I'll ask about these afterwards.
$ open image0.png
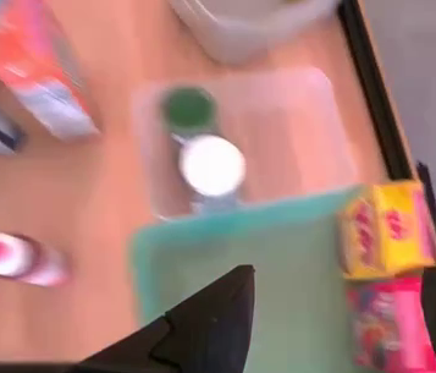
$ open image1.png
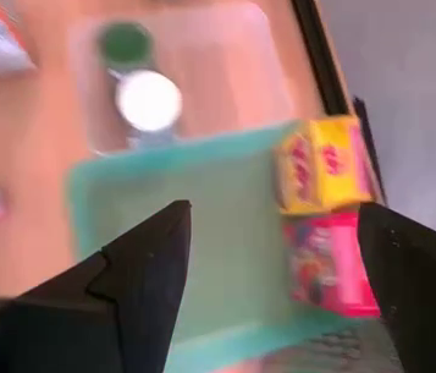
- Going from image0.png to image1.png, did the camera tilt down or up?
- Down
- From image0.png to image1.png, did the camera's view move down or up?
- Down
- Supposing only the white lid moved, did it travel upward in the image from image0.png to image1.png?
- Yes
